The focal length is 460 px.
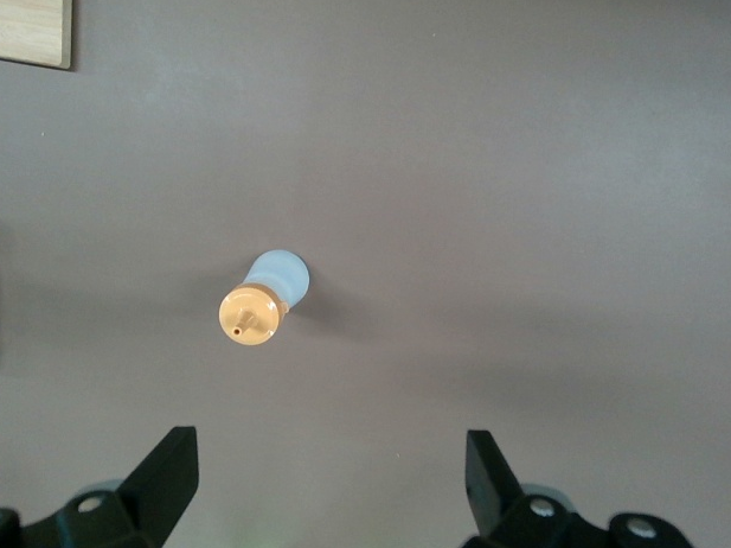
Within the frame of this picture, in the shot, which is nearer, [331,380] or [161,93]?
[161,93]

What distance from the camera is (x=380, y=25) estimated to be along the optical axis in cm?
49.5

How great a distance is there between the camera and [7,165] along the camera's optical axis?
0.532 metres

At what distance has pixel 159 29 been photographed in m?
0.499

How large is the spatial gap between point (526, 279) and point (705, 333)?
23.8 cm

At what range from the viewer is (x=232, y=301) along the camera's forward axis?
40.0 cm

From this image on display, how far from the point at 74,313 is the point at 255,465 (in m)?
0.303

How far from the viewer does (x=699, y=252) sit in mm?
542

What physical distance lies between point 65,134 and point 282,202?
0.856 ft

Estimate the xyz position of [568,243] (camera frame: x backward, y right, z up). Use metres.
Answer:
(-0.542, 0.241, 0.036)

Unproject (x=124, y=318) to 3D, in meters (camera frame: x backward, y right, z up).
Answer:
(-0.570, -0.300, -0.055)

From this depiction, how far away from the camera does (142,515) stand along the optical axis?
0.379 feet

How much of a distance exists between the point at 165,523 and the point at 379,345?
454mm

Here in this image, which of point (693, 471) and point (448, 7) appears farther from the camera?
point (693, 471)

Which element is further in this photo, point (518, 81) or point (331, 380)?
point (331, 380)

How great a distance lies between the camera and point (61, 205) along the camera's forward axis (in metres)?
0.541

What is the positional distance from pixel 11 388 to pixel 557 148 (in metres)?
0.744

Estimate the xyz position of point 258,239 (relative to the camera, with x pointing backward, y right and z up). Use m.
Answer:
(-0.546, -0.127, 0.042)

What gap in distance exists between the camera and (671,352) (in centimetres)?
56.9

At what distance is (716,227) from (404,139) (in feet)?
1.255

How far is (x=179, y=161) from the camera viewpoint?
528 mm
